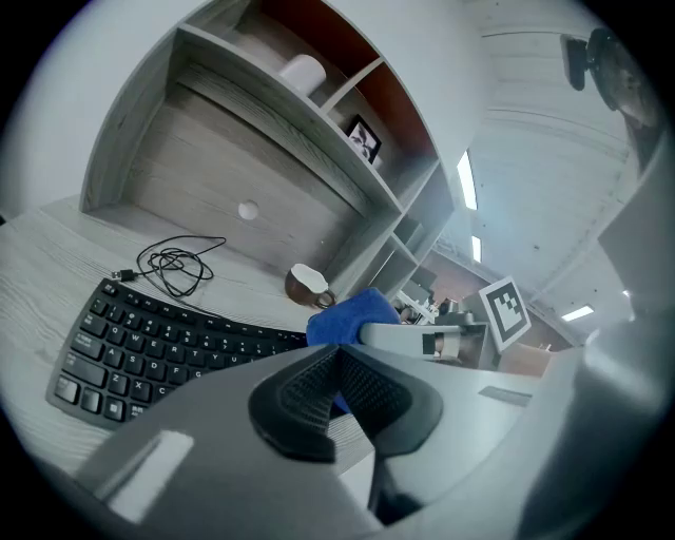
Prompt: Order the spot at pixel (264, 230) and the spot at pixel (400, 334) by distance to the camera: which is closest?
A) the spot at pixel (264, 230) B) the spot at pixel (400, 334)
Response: B) the spot at pixel (400, 334)

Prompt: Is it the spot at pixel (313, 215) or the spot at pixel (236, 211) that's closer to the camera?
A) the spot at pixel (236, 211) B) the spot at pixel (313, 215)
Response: A) the spot at pixel (236, 211)

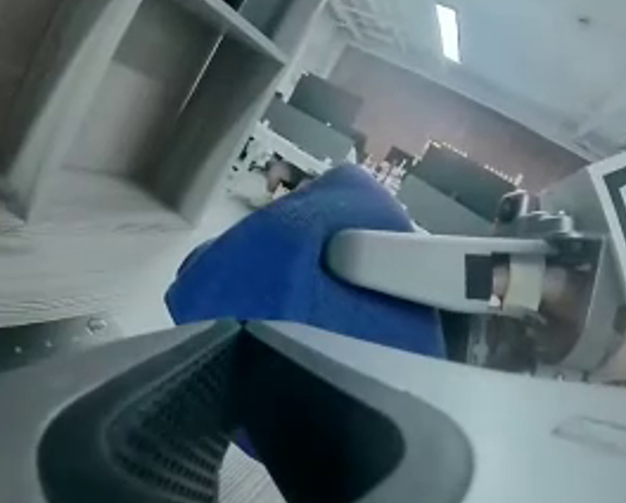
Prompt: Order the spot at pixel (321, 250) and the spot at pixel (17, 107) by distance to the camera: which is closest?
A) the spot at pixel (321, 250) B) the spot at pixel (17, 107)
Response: A) the spot at pixel (321, 250)

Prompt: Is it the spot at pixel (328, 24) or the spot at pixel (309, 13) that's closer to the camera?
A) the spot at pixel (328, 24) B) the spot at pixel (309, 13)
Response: B) the spot at pixel (309, 13)

